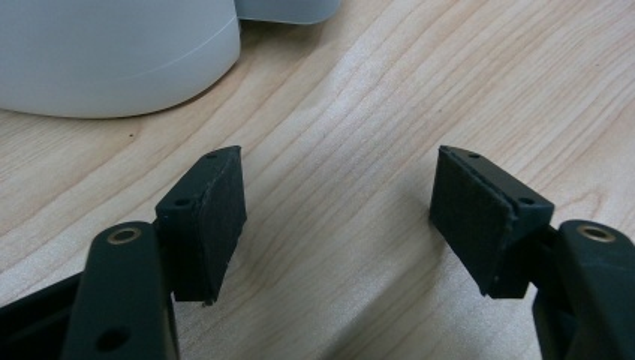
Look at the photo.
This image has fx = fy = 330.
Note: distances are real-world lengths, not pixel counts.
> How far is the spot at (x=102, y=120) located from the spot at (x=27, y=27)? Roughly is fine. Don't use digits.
four centimetres
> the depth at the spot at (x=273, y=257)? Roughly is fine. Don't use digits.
ten centimetres
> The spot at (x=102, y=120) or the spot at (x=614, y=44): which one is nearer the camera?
the spot at (x=102, y=120)
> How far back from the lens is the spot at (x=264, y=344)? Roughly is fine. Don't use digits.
nine centimetres
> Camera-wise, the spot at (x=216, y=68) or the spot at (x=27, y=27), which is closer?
the spot at (x=27, y=27)
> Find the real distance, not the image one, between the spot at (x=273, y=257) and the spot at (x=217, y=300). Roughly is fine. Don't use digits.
two centimetres
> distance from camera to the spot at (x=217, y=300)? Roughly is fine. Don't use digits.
ten centimetres
